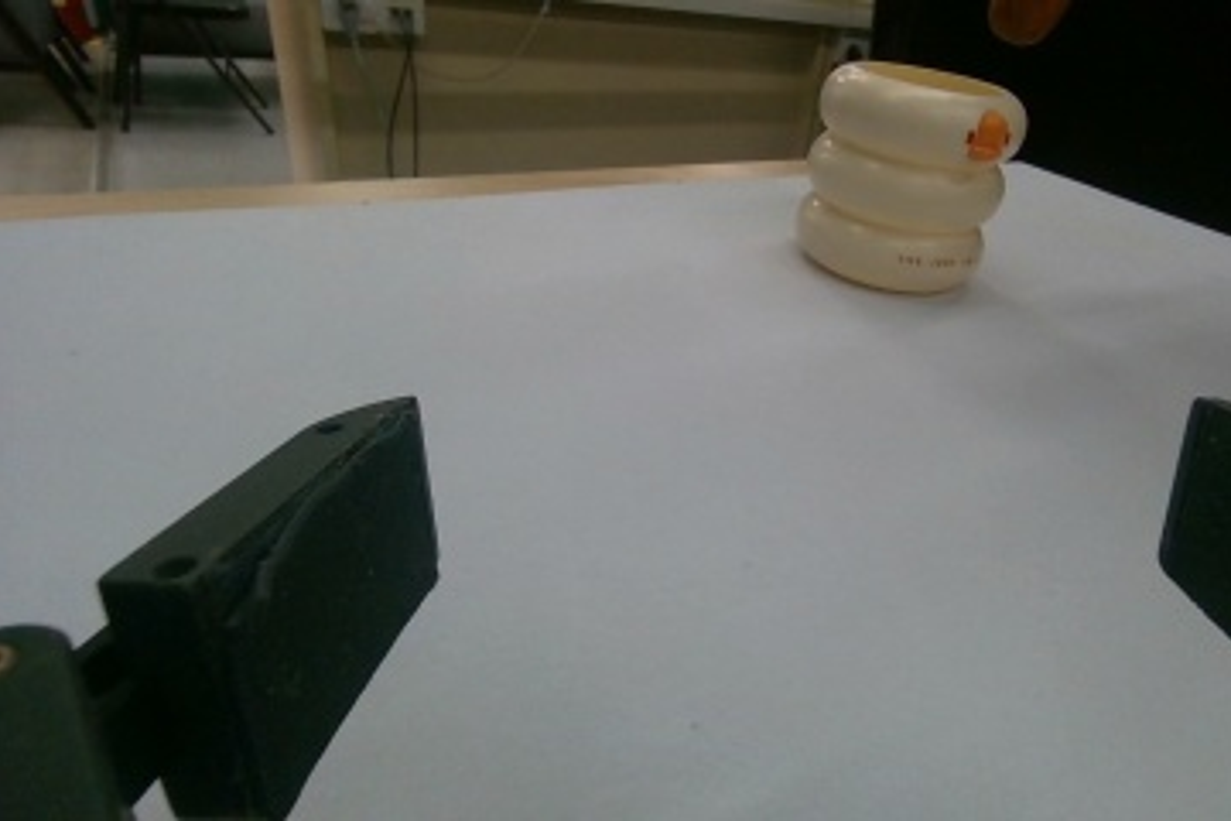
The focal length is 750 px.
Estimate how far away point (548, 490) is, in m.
0.223
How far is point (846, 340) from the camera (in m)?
0.337
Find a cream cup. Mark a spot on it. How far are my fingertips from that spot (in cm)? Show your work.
Where the fingertips would meet: at (784, 424), depth ≈ 11.2 cm
Cream cup: at (928, 118), depth ≈ 34.0 cm
Ahead = object depth - fingertip depth = 34.0 - 11.2 = 22.8 cm
Right of the fingertips ≈ 8.6 cm
Down from the fingertips ≈ -13.7 cm
Distance = √(ahead² + right² + down²) = √(22.8² + 8.6² + (-13.7)²) = 28.0 cm
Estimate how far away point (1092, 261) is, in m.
0.482
